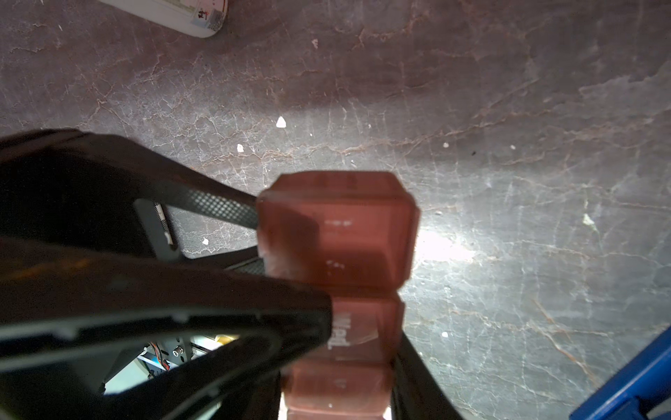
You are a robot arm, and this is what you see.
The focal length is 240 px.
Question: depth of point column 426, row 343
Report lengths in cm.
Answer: 20.9

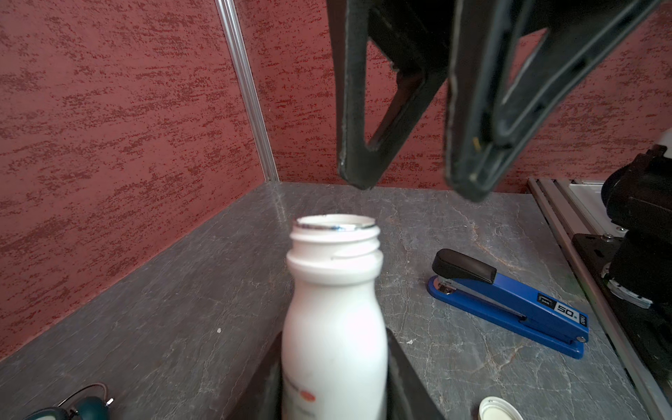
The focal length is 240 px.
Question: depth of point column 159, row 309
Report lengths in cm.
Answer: 37.0

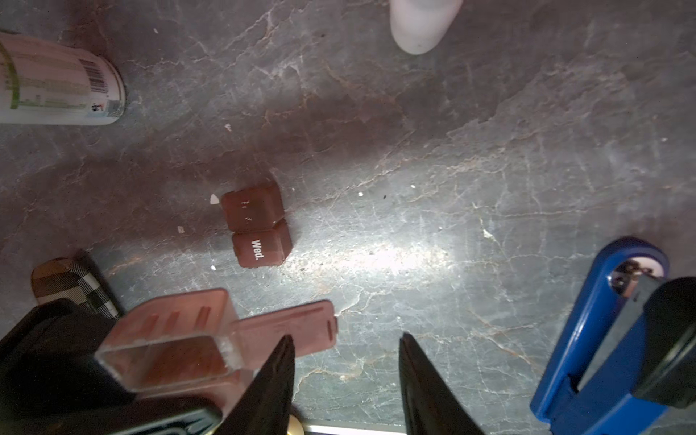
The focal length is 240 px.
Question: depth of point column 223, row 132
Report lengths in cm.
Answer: 19.2

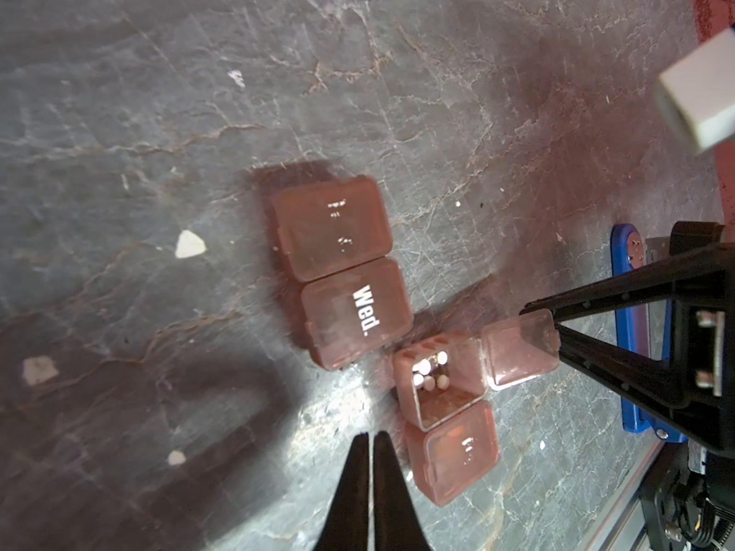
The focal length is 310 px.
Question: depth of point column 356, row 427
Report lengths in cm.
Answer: 13.0

